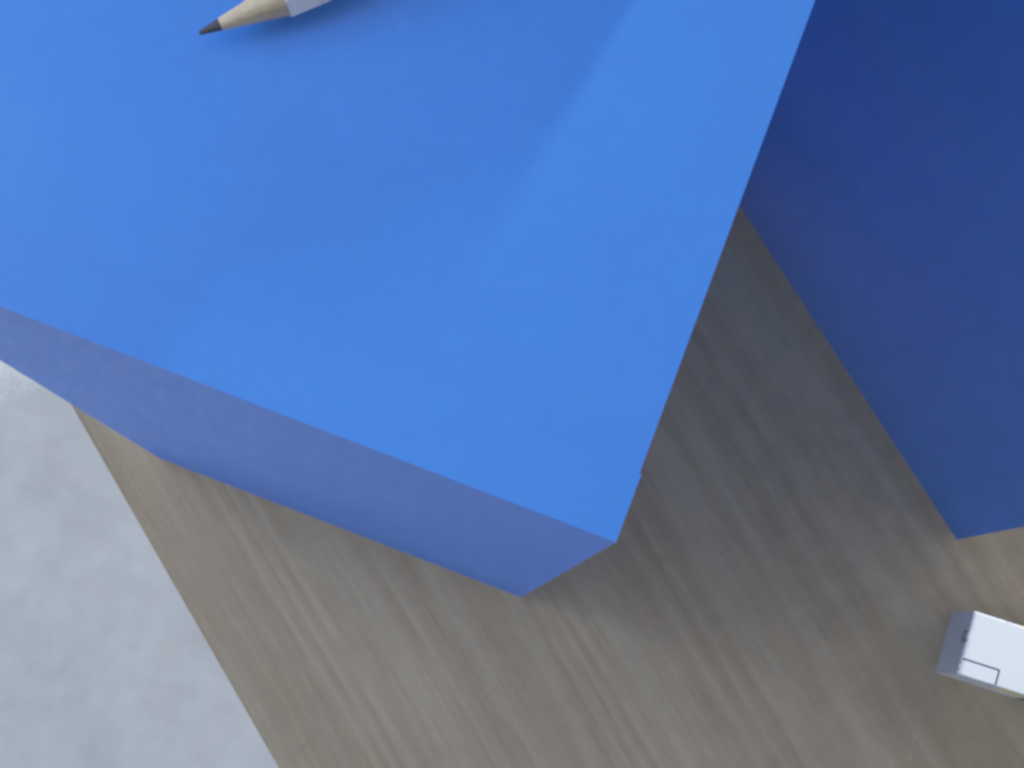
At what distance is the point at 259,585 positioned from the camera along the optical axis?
102.6 cm

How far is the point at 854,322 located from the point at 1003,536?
0.550ft

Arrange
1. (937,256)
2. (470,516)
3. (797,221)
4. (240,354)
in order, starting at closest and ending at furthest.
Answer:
(240,354)
(470,516)
(937,256)
(797,221)

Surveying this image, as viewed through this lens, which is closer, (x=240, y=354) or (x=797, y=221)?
(x=240, y=354)

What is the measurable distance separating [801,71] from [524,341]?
44.5cm

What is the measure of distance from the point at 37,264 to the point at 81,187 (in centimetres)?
2.2

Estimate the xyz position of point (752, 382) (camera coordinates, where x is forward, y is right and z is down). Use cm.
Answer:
(105.2, 14.1, -0.1)

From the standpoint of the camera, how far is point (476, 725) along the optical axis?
1019 millimetres

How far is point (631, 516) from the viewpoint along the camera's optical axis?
3.409 feet

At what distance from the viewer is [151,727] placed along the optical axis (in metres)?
1.894

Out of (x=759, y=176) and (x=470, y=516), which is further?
(x=759, y=176)

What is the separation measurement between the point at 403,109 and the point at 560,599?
24.24 inches

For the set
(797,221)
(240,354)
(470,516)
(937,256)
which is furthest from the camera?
(797,221)

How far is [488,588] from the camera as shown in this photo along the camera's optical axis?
1.030 metres

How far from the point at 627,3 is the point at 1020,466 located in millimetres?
491

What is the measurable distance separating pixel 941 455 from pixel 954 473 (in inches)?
0.47

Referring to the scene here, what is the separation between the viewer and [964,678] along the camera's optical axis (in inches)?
39.47

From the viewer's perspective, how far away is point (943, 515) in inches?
40.84

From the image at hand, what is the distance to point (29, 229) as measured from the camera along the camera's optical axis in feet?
1.448

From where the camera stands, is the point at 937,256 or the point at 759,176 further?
the point at 759,176

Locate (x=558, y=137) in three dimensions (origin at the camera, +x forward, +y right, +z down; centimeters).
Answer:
(44.9, 1.2, -6.2)

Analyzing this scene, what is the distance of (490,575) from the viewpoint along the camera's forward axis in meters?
0.895

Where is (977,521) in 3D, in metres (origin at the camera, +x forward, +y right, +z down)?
(0.985, 0.256, 0.076)
